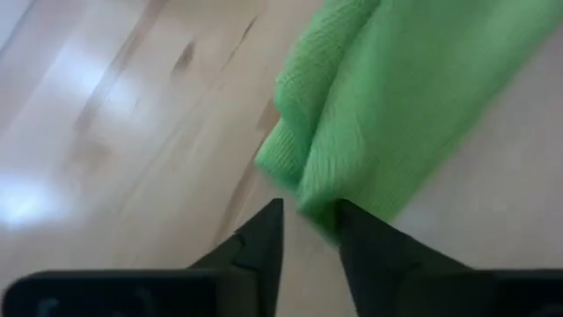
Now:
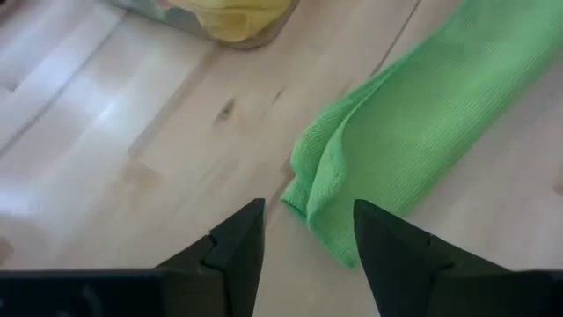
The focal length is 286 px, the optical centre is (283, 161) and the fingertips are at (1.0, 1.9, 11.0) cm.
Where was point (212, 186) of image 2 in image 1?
[174, 154]
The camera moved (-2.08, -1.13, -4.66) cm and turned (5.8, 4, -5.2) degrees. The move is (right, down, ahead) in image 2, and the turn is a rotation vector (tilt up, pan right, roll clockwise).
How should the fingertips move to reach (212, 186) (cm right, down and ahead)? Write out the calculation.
Match in image 1: (174, 154)
Lens distortion: small
With the camera's turn undone = (174, 154) rotated by (-5.8, -4, 5.2) degrees = (150, 172)
Disparity in x = 150 - 212 = -62 px
Pixels from centre = 150 - 283 = -133 px
Depth = (focal length * move right - pixels from centre * move ahead) / disparity = (286 * (-2.08) - (-133) * (-4.66)) / (-62) = (-594.88 - 619.78) / (-62) = -1214.66 / (-62) = 19.6 cm
Right of the camera = (x - centre x) * depth / focal length = (212 - 283) * 19.6 / 286 = -4.9 cm
Down from the camera = (y - centre y) * depth / focal length = (186 - 161) * 19.6 / 286 = 1.7 cm
Offset = (right, down, depth) - fingertips = (-4.9, 1.7, 19.6) - (1.0, 1.9, 11.0) = (-5.9, -0.2, 8.6) cm
Between the fingers? no
